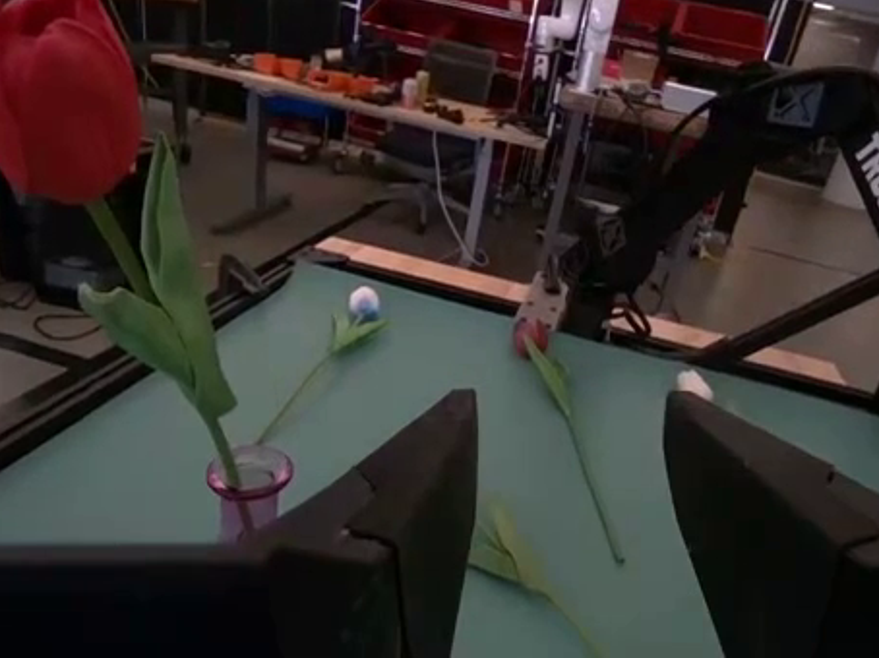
1. What planar nudge makes the fingers point straight at the vase, in inches? Format: JSON Use signs: + is right and up.
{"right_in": -4.8, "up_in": -3.9}
2. How far is the red tulip seen at (55, 70) from my fingertips, in inches? Format: JSON
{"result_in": 6.7}
3. Estimate how much forward motion is left before the fingertips draw even with the vase. Report lengths in inches. Format: JSON
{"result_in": 5.4}
